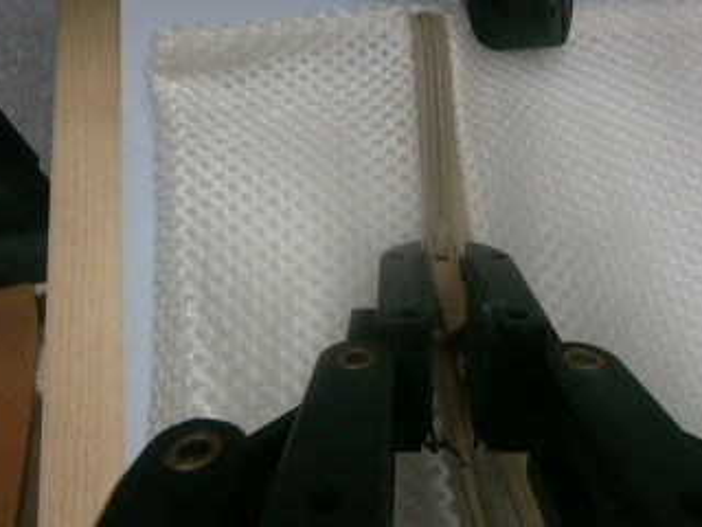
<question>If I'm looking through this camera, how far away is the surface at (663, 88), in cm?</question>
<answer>13.6 centimetres</answer>
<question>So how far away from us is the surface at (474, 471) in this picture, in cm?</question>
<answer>8.5 centimetres</answer>
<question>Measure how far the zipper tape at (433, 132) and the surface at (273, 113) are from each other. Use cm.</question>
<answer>4.4 centimetres</answer>
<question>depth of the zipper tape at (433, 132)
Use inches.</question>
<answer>5.0 inches</answer>
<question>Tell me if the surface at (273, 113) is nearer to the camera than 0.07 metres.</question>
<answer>no</answer>
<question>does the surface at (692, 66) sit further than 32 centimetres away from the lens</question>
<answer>no</answer>
